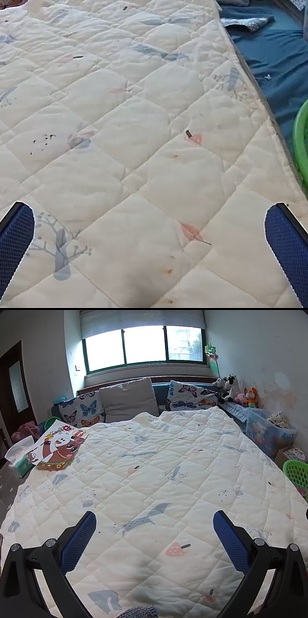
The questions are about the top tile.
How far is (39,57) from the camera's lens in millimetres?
385

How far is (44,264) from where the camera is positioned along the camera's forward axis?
0.189 metres

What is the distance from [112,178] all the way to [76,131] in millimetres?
70

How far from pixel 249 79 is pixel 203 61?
64mm

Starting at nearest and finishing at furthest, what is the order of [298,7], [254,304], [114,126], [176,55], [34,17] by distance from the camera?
1. [254,304]
2. [114,126]
3. [176,55]
4. [34,17]
5. [298,7]

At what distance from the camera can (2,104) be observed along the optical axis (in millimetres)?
315

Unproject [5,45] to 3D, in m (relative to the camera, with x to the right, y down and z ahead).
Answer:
(-0.260, -0.184, 0.428)

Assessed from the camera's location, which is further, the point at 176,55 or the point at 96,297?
the point at 176,55

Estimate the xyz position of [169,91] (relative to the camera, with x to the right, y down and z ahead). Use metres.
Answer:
(0.017, -0.068, 0.311)

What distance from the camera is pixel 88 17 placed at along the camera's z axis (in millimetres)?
469

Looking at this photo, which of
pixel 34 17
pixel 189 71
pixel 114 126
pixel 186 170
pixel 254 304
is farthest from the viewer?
pixel 34 17

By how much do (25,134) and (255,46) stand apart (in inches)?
36.11

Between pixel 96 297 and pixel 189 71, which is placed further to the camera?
pixel 189 71

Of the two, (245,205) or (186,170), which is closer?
(245,205)

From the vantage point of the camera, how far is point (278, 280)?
17.4 cm

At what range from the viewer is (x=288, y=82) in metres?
0.803

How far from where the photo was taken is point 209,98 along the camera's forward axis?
301mm

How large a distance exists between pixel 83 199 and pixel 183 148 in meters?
0.098

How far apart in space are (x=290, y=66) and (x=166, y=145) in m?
0.799

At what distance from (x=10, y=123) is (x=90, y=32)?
0.222m

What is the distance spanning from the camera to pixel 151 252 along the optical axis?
19.6 cm

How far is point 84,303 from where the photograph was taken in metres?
0.171

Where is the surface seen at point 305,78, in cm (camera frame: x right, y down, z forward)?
(48.7, -23.0, 80.8)
